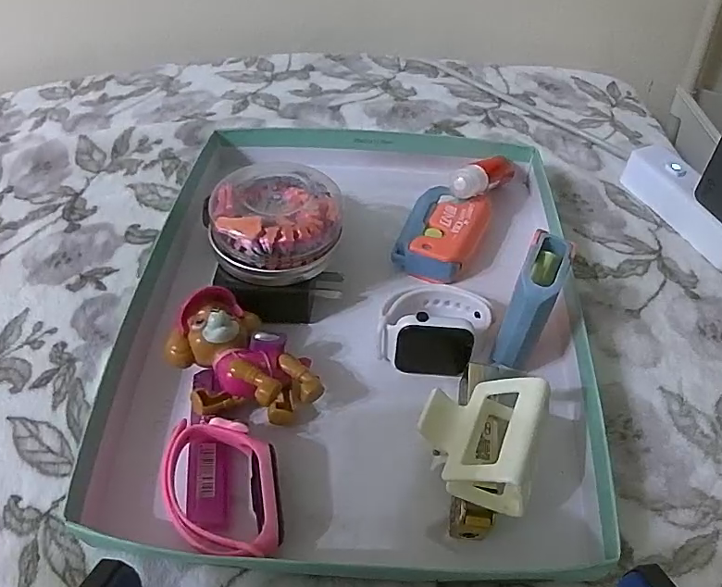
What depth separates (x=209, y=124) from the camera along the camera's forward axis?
44.6 cm

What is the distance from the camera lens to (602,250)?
35.9 cm

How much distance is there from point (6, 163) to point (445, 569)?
476mm

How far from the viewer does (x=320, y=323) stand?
0.305 m

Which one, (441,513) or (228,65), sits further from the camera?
(228,65)

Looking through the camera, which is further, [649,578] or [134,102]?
[134,102]

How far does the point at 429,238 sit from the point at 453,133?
6.34 inches

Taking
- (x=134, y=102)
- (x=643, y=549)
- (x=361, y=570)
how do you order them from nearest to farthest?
(x=361, y=570) < (x=643, y=549) < (x=134, y=102)

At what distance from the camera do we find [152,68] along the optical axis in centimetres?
55.0

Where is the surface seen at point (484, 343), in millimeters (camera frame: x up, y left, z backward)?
(-26, -65, -294)

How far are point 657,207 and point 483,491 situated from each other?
295mm

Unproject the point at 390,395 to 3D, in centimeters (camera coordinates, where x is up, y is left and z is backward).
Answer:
(-5.0, -1.4, -27.4)

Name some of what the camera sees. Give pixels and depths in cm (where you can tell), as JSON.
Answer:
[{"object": "cream hair clip", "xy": [487, 441], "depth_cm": 22.0}, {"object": "teal tray", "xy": [578, 339], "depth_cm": 27.6}, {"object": "white power strip", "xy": [689, 195], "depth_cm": 36.7}, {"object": "round clear container", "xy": [274, 228]}, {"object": "teal-rimmed tray", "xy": [143, 339], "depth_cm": 28.5}]

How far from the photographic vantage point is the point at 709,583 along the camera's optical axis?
0.206 m

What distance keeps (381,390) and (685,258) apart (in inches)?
9.69

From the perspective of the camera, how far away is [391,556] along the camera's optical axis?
0.220 m

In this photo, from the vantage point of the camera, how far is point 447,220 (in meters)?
0.333

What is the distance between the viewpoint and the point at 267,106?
1.569 ft
